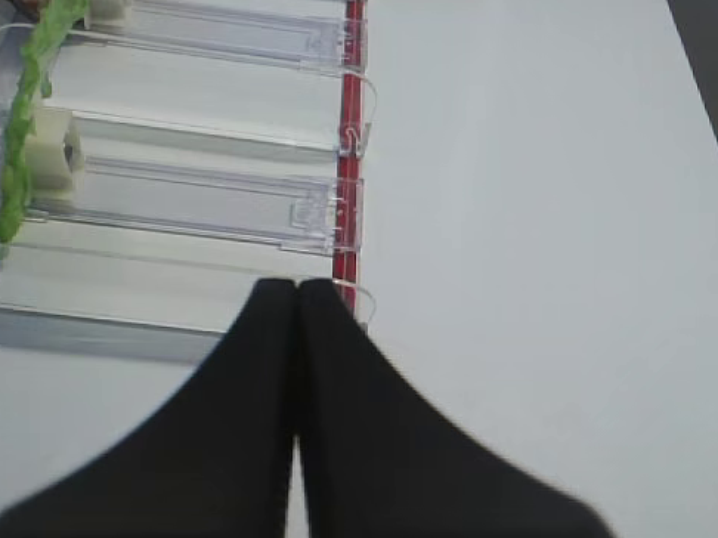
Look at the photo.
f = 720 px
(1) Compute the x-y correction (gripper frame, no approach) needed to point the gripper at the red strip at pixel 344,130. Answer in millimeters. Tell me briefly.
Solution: It's 25mm right and 52mm down in the gripper's frame.
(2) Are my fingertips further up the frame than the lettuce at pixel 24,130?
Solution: No.
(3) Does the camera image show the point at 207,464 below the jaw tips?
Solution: Yes.
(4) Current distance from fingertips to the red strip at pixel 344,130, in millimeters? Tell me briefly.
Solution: My estimate: 255mm.
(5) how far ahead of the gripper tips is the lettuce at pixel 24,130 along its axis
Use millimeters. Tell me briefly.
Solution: Still 119mm.
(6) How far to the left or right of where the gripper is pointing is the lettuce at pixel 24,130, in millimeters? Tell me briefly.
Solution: 89mm left.
